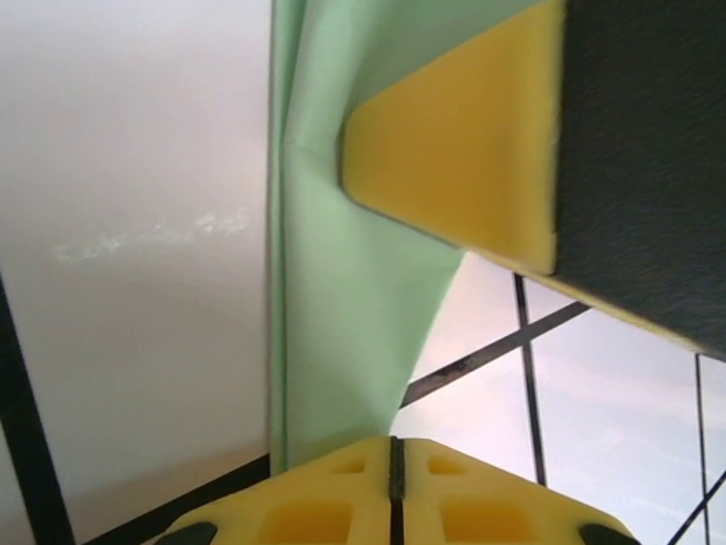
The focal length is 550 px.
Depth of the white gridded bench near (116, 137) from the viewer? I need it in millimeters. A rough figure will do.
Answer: 74 mm
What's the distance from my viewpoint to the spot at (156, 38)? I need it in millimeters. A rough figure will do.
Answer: 76 mm
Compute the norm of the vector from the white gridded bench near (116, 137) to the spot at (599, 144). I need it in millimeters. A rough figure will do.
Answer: 61 mm
